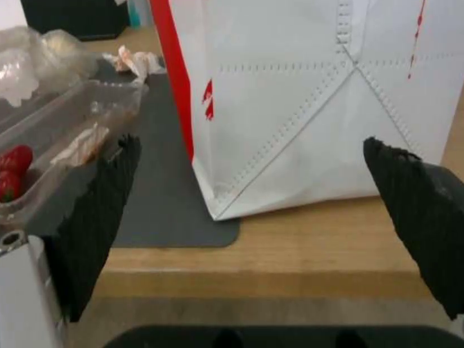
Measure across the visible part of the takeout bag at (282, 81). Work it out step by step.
Real span ~ 23.3 cm
Edges: (172, 81), (463, 81)
Apparent span = 463 - 172 = 291 px
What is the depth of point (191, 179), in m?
0.279
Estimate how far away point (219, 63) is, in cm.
19.2
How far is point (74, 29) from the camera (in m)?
0.677
